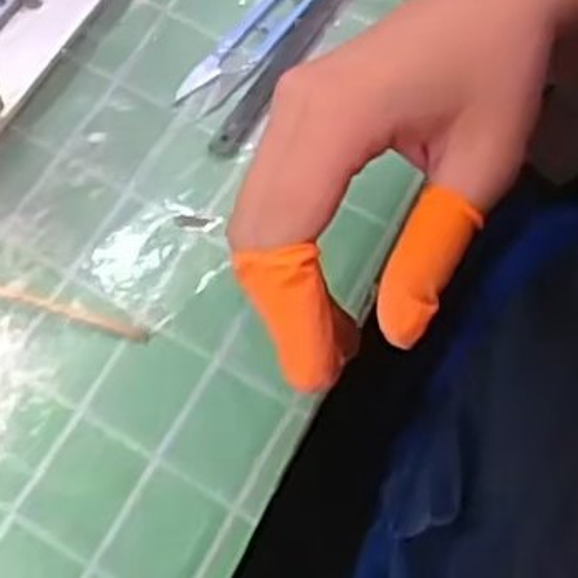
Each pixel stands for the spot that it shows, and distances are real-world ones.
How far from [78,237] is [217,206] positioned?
6.6 centimetres

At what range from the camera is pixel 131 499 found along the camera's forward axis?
430 mm

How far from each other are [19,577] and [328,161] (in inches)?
8.50

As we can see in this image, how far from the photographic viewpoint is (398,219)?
1.551ft

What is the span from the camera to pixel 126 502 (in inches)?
16.94

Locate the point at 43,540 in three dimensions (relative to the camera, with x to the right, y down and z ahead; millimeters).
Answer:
(-98, 99, 425)

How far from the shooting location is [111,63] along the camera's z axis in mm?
499

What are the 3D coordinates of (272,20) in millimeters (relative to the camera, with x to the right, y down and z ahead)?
(-8, -136, 508)

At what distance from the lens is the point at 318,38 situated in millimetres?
509

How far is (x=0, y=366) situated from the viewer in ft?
1.471

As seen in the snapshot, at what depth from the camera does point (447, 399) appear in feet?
1.598

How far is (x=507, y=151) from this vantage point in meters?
0.345

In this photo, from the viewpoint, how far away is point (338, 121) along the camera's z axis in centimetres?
32.4

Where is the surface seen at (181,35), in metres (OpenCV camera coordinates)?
(-0.055, -0.128, 0.506)

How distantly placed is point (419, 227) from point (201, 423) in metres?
0.153
